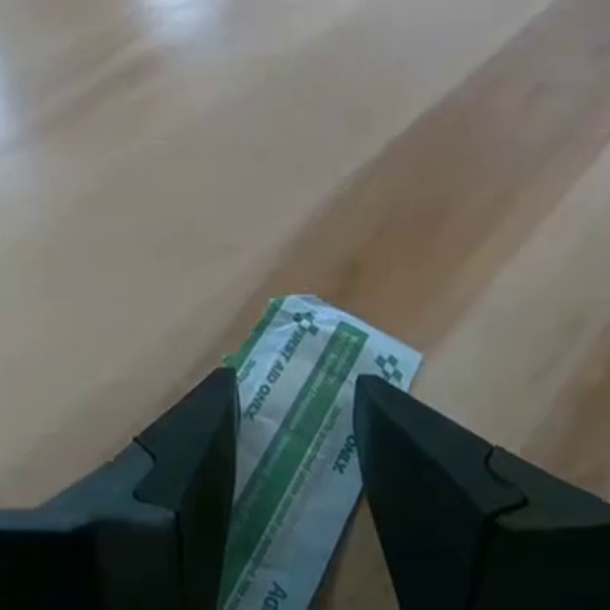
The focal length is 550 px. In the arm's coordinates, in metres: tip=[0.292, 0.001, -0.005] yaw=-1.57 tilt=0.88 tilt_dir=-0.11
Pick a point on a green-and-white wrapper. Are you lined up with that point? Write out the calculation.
Green-and-white wrapper: pixel (310, 407)
Where the gripper would land, going straight down: (304, 405)
Offset right in the image ≈ 0.000 m
Offset up in the image ≈ -0.001 m
Image right, in the arm's axes = (cos(yaw), sin(yaw)) = (cos(-1.57), sin(-1.57)) = (0.001, -1.000)
Image up, in the arm's axes = (-sin(yaw), cos(yaw)) = (1.000, 0.001)
Move = offset right × image right + offset up × image up = 0.000 × (0.001, -1.000) + (-0.001) × (1.000, 0.001) = (-0.001, 0.000) m
Target = tip + move = (0.292, 0.001) + (-0.001, 0.000) = (0.291, 0.001) m
Length of the move = √((-0.001)² + 0.000²) = 0.001 m
Lined up (within 0.02 m)? 0.001 < 0.02, so yes
